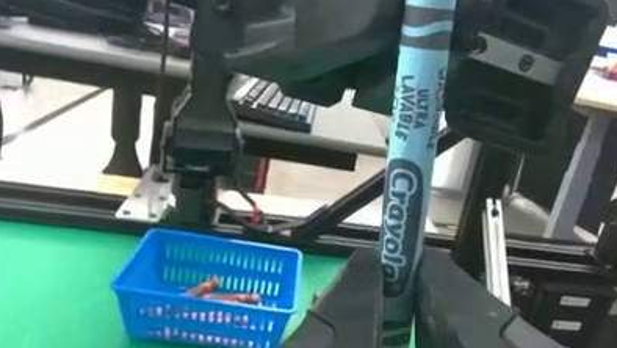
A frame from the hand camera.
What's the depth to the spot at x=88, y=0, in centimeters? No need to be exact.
Approximately 16 cm.
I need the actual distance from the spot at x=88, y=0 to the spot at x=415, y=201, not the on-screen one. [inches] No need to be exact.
About 5 in.
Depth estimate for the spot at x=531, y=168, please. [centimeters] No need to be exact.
Roughly 307 cm from the viewpoint.
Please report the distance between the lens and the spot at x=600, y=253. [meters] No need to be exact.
Its depth is about 0.70 m.
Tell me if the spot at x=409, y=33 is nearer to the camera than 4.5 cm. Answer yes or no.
no
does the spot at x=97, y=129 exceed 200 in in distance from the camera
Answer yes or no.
no
